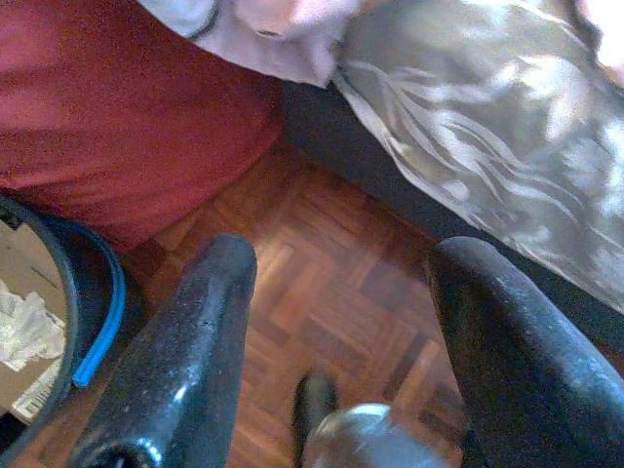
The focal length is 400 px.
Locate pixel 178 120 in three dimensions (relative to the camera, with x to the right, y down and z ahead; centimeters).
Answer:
(-15.7, -13.3, 45.6)

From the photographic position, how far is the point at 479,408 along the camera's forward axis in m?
0.08

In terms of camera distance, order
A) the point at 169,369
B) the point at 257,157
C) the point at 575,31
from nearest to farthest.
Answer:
1. the point at 169,369
2. the point at 575,31
3. the point at 257,157

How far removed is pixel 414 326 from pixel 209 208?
40.7 cm

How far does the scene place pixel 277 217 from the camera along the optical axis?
68.5cm

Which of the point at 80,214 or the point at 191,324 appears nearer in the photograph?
the point at 191,324

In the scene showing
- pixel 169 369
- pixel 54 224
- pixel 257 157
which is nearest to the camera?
pixel 169 369

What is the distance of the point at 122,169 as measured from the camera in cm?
45.4

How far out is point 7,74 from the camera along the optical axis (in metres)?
0.29

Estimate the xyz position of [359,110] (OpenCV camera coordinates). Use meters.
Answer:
(0.048, -0.133, 0.422)

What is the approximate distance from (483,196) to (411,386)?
0.39 m

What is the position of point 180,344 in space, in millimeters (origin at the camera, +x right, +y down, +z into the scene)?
(-20, 17, 61)

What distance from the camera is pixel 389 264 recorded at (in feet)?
2.22

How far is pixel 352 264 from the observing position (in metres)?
0.68

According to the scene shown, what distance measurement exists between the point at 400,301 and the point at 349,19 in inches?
19.27

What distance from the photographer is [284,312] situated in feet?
2.20

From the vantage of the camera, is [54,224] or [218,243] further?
[54,224]

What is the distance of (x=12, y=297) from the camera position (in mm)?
526

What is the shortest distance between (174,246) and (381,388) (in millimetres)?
428

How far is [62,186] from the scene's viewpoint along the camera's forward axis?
41.8cm

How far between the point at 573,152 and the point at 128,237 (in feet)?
1.82

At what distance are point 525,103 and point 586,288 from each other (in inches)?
10.43

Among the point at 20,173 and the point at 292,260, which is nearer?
the point at 20,173
